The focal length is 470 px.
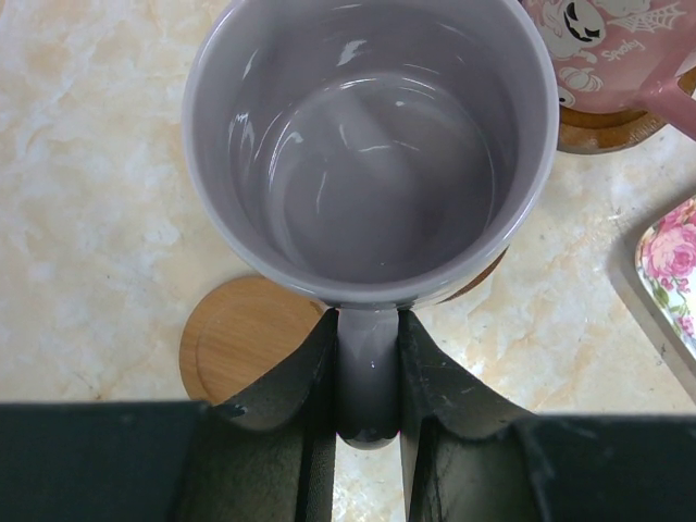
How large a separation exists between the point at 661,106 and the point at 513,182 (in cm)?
12.3

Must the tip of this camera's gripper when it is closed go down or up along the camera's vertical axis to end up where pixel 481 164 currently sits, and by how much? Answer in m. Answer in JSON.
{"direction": "up", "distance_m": 0.051}

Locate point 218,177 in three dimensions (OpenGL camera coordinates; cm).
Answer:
(-3.5, 2.3, -13.0)

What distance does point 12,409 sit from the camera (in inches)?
1.36

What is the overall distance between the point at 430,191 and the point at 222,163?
6.8cm

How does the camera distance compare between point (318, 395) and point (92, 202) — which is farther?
point (92, 202)

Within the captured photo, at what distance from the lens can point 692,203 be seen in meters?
0.22

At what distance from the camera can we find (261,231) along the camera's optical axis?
0.488 feet

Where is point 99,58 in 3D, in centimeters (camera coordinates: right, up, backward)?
(-15.3, 12.5, -29.5)

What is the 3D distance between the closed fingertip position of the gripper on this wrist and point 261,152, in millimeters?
65

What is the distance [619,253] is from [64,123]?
0.33 metres

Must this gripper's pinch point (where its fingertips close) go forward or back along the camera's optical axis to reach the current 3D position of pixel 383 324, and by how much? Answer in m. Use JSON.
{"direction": "back", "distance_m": 0.030}

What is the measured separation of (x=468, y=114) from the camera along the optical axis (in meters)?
0.15

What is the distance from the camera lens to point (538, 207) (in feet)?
0.82

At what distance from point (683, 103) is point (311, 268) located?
171mm

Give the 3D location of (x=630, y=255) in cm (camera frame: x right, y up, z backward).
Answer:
(15.0, 0.3, -24.2)

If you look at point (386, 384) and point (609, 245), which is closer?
point (386, 384)

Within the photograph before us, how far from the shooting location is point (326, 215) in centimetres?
16.2

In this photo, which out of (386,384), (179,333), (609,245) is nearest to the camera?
(386,384)

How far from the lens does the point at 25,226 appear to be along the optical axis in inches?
11.71

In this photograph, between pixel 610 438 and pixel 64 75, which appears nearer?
pixel 610 438

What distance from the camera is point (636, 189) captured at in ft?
0.80

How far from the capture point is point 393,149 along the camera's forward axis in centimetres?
16.1

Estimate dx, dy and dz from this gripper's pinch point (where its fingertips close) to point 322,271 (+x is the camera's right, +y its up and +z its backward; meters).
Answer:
(-0.016, 0.016, -0.010)

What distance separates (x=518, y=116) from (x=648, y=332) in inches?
6.83

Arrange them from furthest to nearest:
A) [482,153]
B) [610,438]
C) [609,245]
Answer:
1. [609,245]
2. [482,153]
3. [610,438]

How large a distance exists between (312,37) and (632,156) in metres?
0.19
